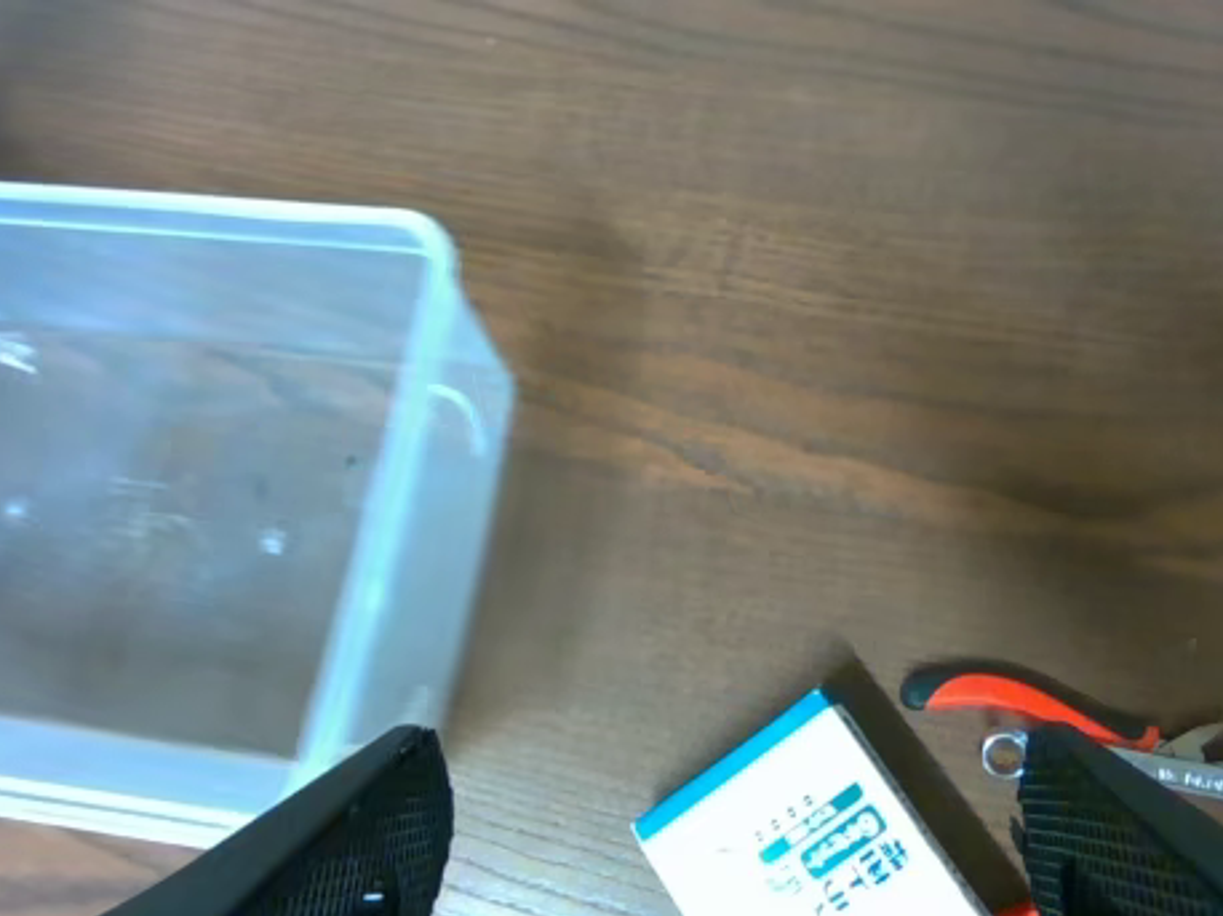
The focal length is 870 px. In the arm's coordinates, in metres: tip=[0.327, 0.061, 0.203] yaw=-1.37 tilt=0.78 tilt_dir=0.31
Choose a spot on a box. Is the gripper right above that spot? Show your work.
Box: pixel (799, 863)
Going straight down, the gripper lands at: (784, 791)
Error right in the picture ≈ 0.004 m
Error up in the picture ≈ -0.021 m
Picture right, in the arm's axes = (cos(yaw), sin(yaw)) = (cos(-1.37), sin(-1.37)) = (0.199, -0.980)
Picture up, in the arm's axes = (-sin(yaw), cos(yaw)) = (0.980, 0.199)
Move = error right × picture right + error up × picture up = 0.004 × (0.199, -0.980) + (-0.021) × (0.980, 0.199) = (-0.020, -0.008) m
Goal = tip + move = (0.327, 0.061) + (-0.020, -0.008) = (0.307, 0.053) m
Length of the move = √((-0.020)² + (-0.008)²) = 0.022 m
Lined up (within 0.02 m)? 0.022 ≥ 0.02, so no
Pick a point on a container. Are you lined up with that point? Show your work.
Container: pixel (196, 385)
Going straight down, the gripper lands at: (784, 791)
Error right in the picture ≈ -0.247 m
Error up in the picture ≈ 0.159 m
Picture right, in the arm's axes = (cos(yaw), sin(yaw)) = (cos(-1.37), sin(-1.37)) = (0.199, -0.980)
Picture up, in the arm's axes = (-sin(yaw), cos(yaw)) = (0.980, 0.199)
Move = error right × picture right + error up × picture up = -0.247 × (0.199, -0.980) + 0.159 × (0.980, 0.199) = (0.107, 0.274) m
Goal = tip + move = (0.327, 0.061) + (0.107, 0.274) = (0.434, 0.335) m
Length of the move = √(0.107² + 0.274²) = 0.294 m
Lined up (within 0.02 m)? 0.294 ≥ 0.02, so no
